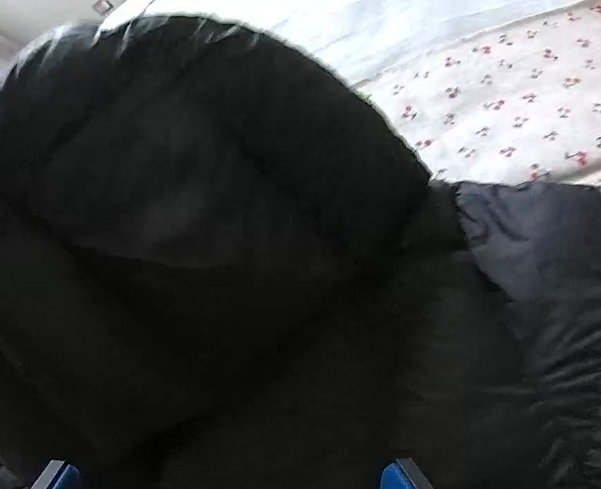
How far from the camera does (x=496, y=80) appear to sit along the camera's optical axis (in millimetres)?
315

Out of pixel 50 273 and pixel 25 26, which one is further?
pixel 25 26

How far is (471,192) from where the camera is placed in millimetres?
258

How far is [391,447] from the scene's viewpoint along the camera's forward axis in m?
0.184

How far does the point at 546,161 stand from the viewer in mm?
262

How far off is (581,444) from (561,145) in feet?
0.645

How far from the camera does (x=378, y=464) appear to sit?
0.182 m

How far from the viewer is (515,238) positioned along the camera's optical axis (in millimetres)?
223

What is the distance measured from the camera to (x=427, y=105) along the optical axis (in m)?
0.337

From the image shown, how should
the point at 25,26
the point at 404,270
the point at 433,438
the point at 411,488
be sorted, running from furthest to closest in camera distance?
the point at 25,26 > the point at 404,270 > the point at 433,438 > the point at 411,488

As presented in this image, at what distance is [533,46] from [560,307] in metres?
0.249

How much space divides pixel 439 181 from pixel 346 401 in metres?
0.154

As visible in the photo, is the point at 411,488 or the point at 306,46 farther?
the point at 306,46

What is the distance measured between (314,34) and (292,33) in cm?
3.5

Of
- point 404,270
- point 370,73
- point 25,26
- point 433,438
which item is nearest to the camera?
point 433,438

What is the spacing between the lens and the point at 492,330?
20.0cm

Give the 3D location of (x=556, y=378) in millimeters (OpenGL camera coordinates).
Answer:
(130, -57, -180)

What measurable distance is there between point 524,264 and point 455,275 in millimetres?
41

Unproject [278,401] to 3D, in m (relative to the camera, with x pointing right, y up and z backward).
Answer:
(-0.011, -0.081, -0.213)

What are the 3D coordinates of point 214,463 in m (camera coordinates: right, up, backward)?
(-0.045, -0.118, -0.209)

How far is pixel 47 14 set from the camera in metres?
1.752

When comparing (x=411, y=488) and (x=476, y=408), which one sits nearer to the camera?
(x=411, y=488)

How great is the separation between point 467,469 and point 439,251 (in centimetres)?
11.4
